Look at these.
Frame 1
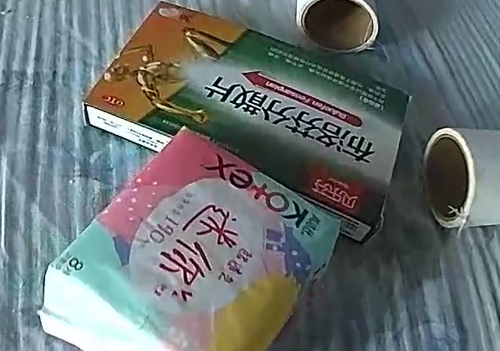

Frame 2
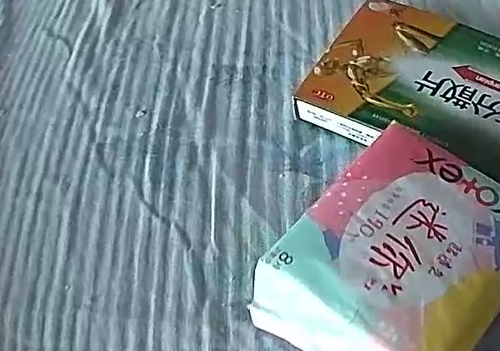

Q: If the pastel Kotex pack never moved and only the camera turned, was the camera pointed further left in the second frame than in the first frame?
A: Yes.
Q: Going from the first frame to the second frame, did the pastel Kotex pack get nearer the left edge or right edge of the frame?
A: Right edge.
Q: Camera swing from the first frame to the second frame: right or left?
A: Left.
